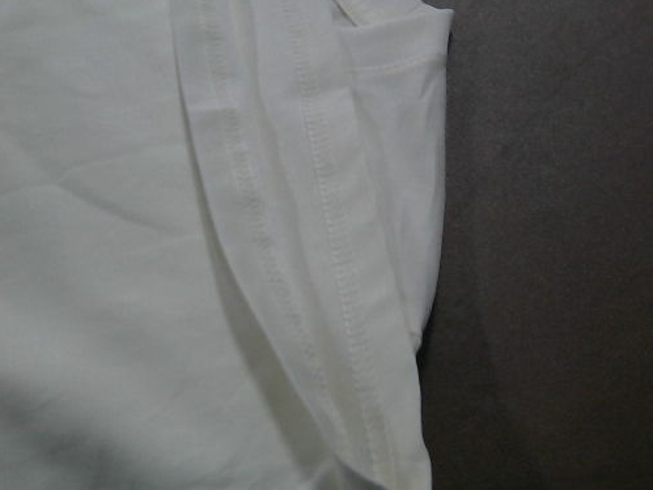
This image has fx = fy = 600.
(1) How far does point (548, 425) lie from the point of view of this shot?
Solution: Somewhere near 18.2 centimetres.
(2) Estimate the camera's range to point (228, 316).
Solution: I'd estimate 21.1 centimetres.
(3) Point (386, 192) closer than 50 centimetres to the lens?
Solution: yes
